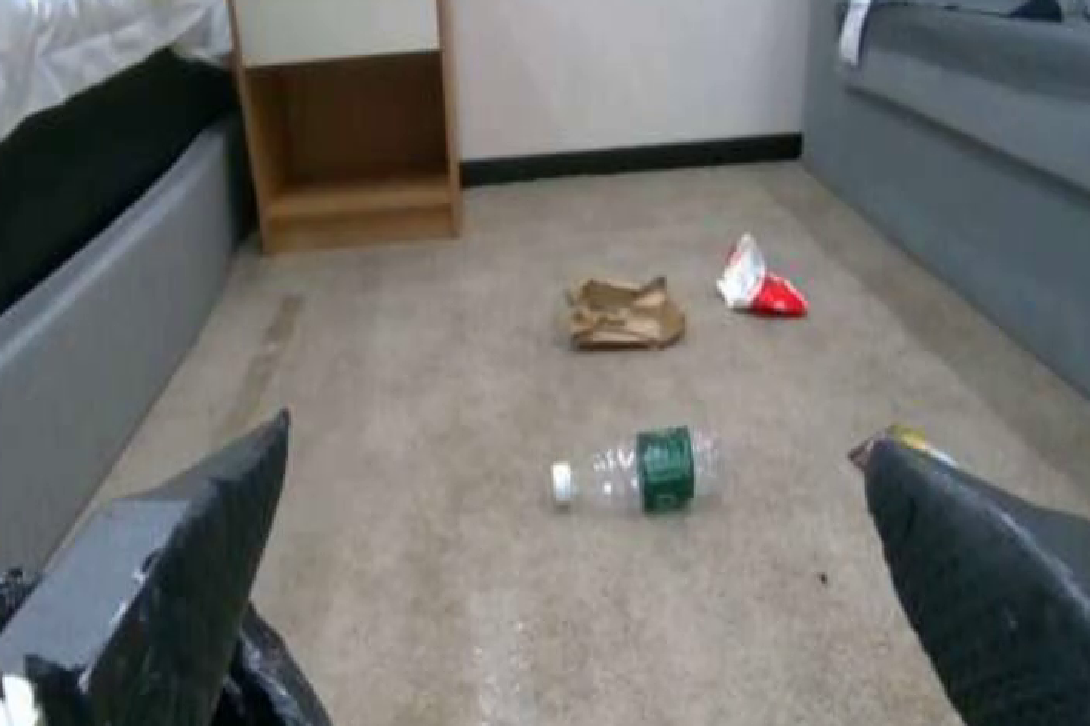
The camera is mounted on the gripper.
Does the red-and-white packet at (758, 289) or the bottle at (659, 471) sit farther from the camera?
the red-and-white packet
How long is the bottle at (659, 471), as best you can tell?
7.6 in
